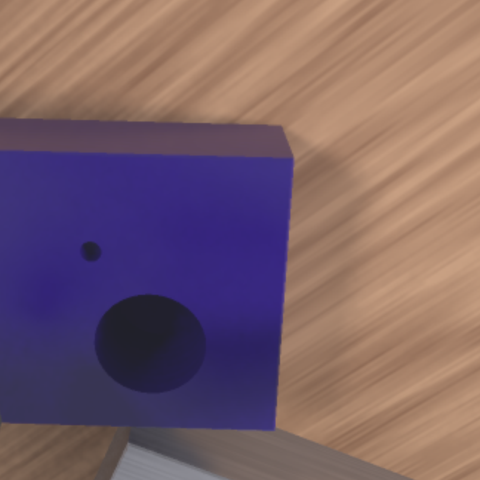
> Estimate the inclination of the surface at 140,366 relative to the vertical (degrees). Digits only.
0
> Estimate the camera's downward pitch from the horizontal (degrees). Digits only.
70
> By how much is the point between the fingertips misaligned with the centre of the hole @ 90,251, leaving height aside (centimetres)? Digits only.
4
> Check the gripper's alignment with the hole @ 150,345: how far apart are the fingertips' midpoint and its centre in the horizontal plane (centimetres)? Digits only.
2
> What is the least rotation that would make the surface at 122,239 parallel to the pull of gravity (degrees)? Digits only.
90
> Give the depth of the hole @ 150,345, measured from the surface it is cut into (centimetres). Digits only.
3
